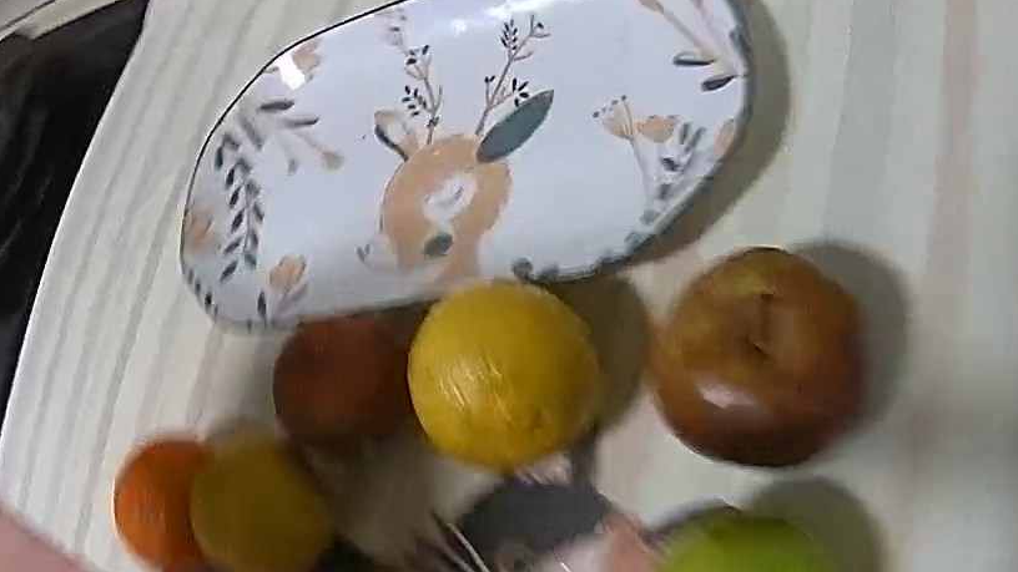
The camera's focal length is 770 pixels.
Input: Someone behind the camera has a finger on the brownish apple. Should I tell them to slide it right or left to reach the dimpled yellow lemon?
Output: left
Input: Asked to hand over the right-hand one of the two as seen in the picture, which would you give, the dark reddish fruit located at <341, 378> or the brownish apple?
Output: the brownish apple
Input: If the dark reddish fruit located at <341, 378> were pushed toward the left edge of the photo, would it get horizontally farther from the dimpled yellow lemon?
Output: yes
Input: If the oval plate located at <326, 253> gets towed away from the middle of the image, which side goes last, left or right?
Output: right
